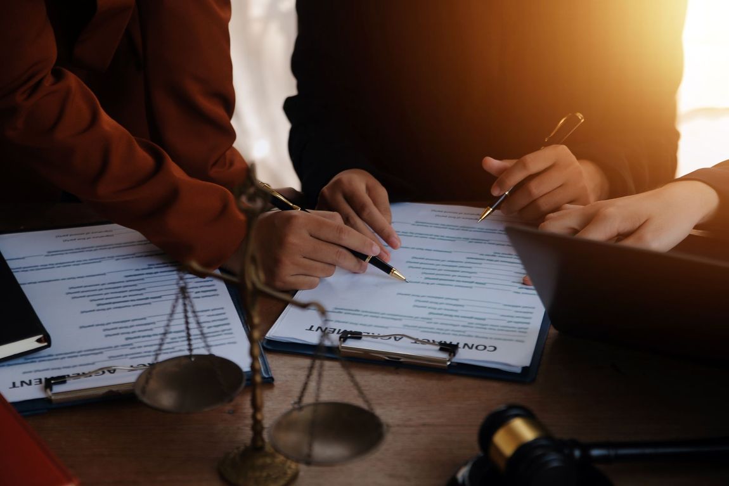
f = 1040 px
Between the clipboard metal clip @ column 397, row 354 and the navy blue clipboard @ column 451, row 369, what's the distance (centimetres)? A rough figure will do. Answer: about 4 centimetres
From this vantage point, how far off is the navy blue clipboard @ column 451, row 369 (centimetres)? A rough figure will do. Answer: about 81 centimetres
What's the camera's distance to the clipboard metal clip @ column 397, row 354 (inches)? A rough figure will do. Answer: about 32 inches
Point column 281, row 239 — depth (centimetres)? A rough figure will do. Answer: about 97 centimetres
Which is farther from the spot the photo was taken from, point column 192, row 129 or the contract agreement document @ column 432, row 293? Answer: point column 192, row 129
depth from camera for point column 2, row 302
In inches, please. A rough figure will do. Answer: about 34 inches
